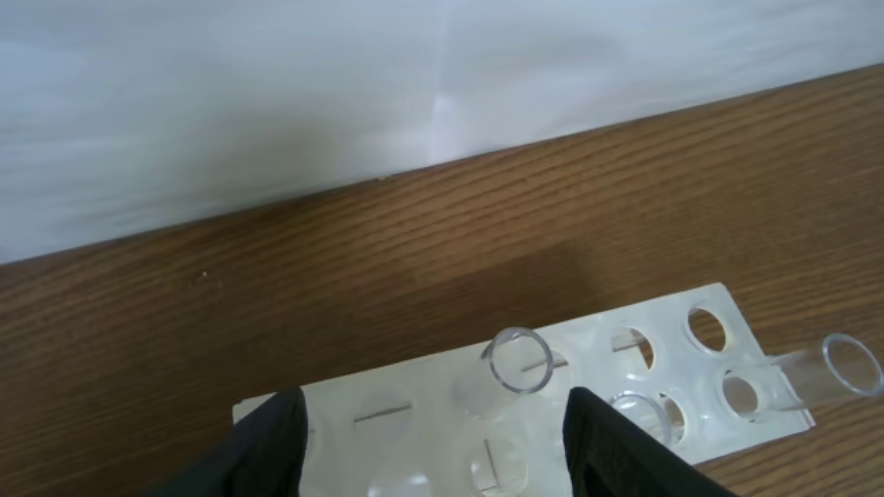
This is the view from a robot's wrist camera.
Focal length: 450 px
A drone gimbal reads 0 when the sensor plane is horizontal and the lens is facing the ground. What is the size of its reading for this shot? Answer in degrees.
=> 27°
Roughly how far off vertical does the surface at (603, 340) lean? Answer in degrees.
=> 83°
